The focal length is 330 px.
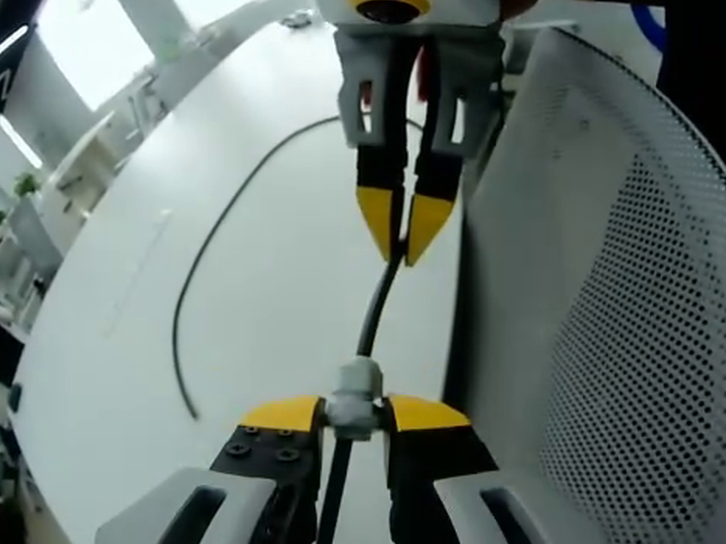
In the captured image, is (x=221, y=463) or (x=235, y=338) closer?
(x=221, y=463)

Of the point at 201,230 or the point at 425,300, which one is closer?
the point at 425,300

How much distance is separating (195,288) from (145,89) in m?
1.881

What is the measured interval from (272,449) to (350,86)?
0.533 ft

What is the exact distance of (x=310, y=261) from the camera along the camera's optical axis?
40.6cm

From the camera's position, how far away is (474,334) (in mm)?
302

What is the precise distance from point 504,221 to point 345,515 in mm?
301

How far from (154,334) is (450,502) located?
510 mm

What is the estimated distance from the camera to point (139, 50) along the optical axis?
2041 mm

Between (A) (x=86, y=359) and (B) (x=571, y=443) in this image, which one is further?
(A) (x=86, y=359)

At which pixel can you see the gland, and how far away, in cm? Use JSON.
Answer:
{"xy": [356, 395], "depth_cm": 11.9}

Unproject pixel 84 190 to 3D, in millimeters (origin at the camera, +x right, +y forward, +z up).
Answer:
(-3119, 2629, 853)

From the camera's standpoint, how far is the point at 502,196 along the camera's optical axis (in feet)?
0.908

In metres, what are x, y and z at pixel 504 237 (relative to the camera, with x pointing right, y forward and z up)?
(0.126, 0.274, 0.030)

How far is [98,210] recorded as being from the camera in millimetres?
840

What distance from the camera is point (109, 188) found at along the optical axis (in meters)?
0.909

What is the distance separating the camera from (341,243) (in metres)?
0.406

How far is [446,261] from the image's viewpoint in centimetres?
34.4
